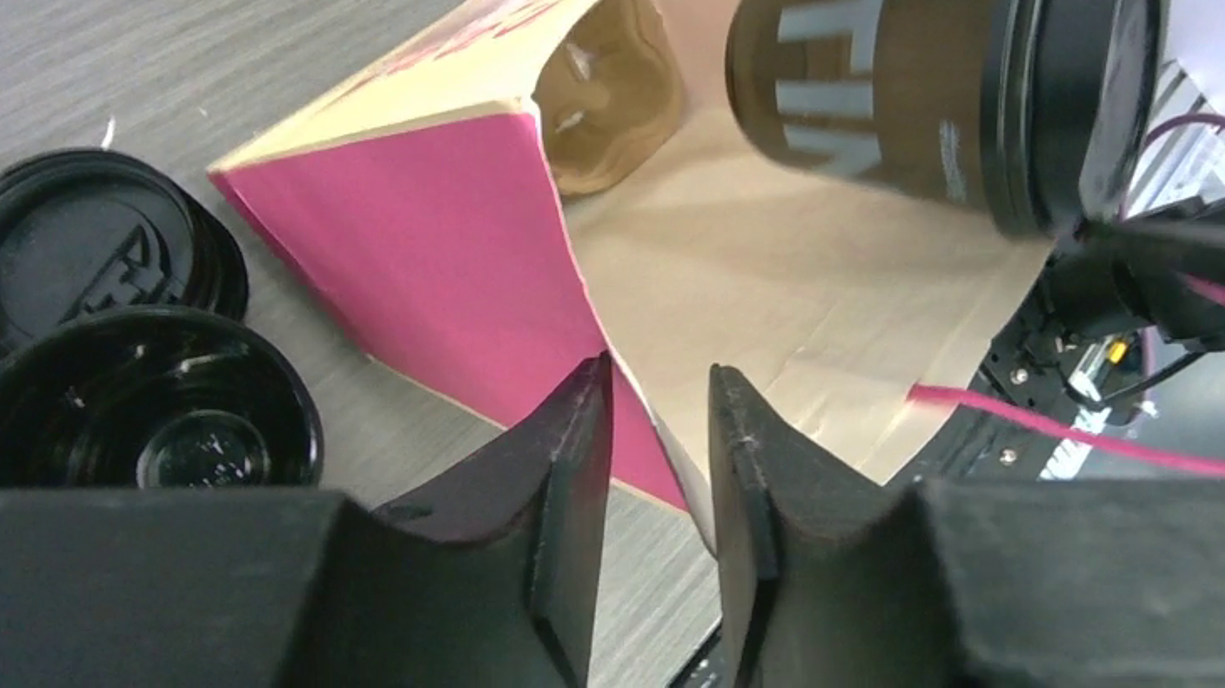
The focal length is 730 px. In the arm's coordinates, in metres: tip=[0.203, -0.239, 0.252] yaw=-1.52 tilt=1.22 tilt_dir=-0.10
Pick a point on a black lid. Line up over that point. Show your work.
Black lid: pixel (89, 239)
Where the gripper would land: (488, 465)
Offset right in the image ≈ -0.166 m
Offset up in the image ≈ 0.078 m
Image right, in the arm's axes = (cos(yaw), sin(yaw)) = (cos(-1.52), sin(-1.52)) = (0.051, -0.999)
Image up, in the arm's axes = (-sin(yaw), cos(yaw)) = (0.999, 0.051)
Move = offset right × image right + offset up × image up = -0.166 × (0.051, -0.999) + 0.078 × (0.999, 0.051) = (0.069, 0.170) m
Goal = tip + move = (0.203, -0.239) + (0.069, 0.170) = (0.272, -0.069) m
Distance to move = √(0.069² + 0.170²) = 0.183 m
Lined up before the move (within 0.02 m)? 0.183 ≥ 0.02, so no
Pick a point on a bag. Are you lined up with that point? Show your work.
Bag: pixel (519, 200)
Where the gripper would land: (488, 465)
Offset right in the image ≈ -0.034 m (measured parallel to the ground, though from here the point appears right of the landing spot)
Offset up in the image ≈ 0.025 m
Image right, in the arm's axes = (cos(yaw), sin(yaw)) = (cos(-1.52), sin(-1.52)) = (0.051, -0.999)
Image up, in the arm's axes = (-sin(yaw), cos(yaw)) = (0.999, 0.051)
Move = offset right × image right + offset up × image up = -0.034 × (0.051, -0.999) + 0.025 × (0.999, 0.051) = (0.023, 0.035) m
Goal = tip + move = (0.203, -0.239) + (0.023, 0.035) = (0.226, -0.204) m
Distance to move = √(0.023² + 0.035²) = 0.042 m
Lined up (within 0.02 m)? 0.042 ≥ 0.02, so no
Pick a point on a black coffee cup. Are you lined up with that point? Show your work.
Black coffee cup: pixel (153, 398)
Where the gripper would land: (488, 465)
Offset right in the image ≈ -0.132 m
Offset up in the image ≈ 0.016 m
Image right, in the arm's axes = (cos(yaw), sin(yaw)) = (cos(-1.52), sin(-1.52)) = (0.051, -0.999)
Image up, in the arm's axes = (-sin(yaw), cos(yaw)) = (0.999, 0.051)
Move = offset right × image right + offset up × image up = -0.132 × (0.051, -0.999) + 0.016 × (0.999, 0.051) = (0.009, 0.133) m
Goal = tip + move = (0.203, -0.239) + (0.009, 0.133) = (0.212, -0.106) m
Distance to move = √(0.009² + 0.133²) = 0.133 m
Lined up (within 0.02 m)? 0.133 ≥ 0.02, so no
